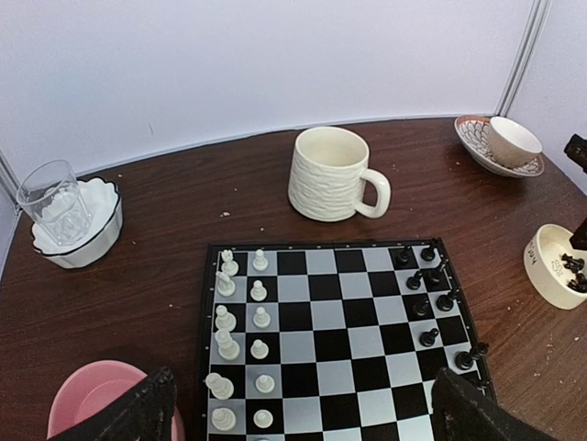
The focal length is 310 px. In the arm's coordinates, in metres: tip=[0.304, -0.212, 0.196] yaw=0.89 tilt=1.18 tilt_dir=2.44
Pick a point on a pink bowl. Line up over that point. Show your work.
Pink bowl: pixel (101, 381)
Where the gripper would land: (293, 434)
Gap right in the picture ≈ -0.183 m
Gap up in the picture ≈ 0.023 m
Picture right, in the arm's axes = (cos(yaw), sin(yaw)) = (cos(0.89), sin(0.89)) = (0.629, 0.777)
Picture up, in the arm's axes = (-sin(yaw), cos(yaw)) = (-0.777, 0.629)
Move = gap right * picture right + gap up * picture up = -0.183 * (0.629, 0.777) + 0.023 * (-0.777, 0.629) = (-0.133, -0.128) m
Target = tip + move = (0.304, -0.212) + (-0.133, -0.128) = (0.171, -0.340) m
Length of the move = sqrt((-0.133)^2 + (-0.128)^2) = 0.185 m
Already lined up (within 0.02 m)? 0.185 >= 0.02, so no
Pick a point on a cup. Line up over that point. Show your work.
Cup: pixel (328, 175)
Where the gripper would land: (293, 434)
Gap right in the picture ≈ 0.031 m
Gap up in the picture ≈ 0.251 m
Picture right, in the arm's axes = (cos(yaw), sin(yaw)) = (cos(0.89), sin(0.89)) = (0.629, 0.777)
Picture up, in the arm's axes = (-sin(yaw), cos(yaw)) = (-0.777, 0.629)
Move = gap right * picture right + gap up * picture up = 0.031 * (0.629, 0.777) + 0.251 * (-0.777, 0.629) = (-0.176, 0.182) m
Target = tip + move = (0.304, -0.212) + (-0.176, 0.182) = (0.128, -0.030) m
Length of the move = sqrt((-0.176)^2 + 0.182^2) = 0.253 m
Already lined up (within 0.02 m)? 0.253 >= 0.02, so no
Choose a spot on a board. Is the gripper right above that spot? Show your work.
Board: pixel (353, 372)
Where the gripper would land: (293, 434)
Gap right in the picture ≈ 0.052 m
Gap up in the picture ≈ 0.056 m
Picture right, in the arm's axes = (cos(yaw), sin(yaw)) = (cos(0.89), sin(0.89)) = (0.629, 0.777)
Picture up, in the arm's axes = (-sin(yaw), cos(yaw)) = (-0.777, 0.629)
Move = gap right * picture right + gap up * picture up = 0.052 * (0.629, 0.777) + 0.056 * (-0.777, 0.629) = (-0.011, 0.076) m
Target = tip + move = (0.304, -0.212) + (-0.011, 0.076) = (0.293, -0.136) m
Length of the move = sqrt((-0.011)^2 + 0.076^2) = 0.077 m
Lined up (within 0.02 m)? 0.077 >= 0.02, so no
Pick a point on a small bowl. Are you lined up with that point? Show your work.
Small bowl: pixel (548, 276)
Where the gripper would land: (293, 434)
Gap right in the picture ≈ 0.324 m
Gap up in the picture ≈ 0.145 m
Picture right, in the arm's axes = (cos(yaw), sin(yaw)) = (cos(0.89), sin(0.89)) = (0.629, 0.777)
Picture up, in the arm's axes = (-sin(yaw), cos(yaw)) = (-0.777, 0.629)
Move = gap right * picture right + gap up * picture up = 0.324 * (0.629, 0.777) + 0.145 * (-0.777, 0.629) = (0.091, 0.343) m
Target = tip + move = (0.304, -0.212) + (0.091, 0.343) = (0.395, 0.131) m
Length of the move = sqrt(0.091^2 + 0.343^2) = 0.355 m
Lined up (within 0.02 m)? 0.355 >= 0.02, so no
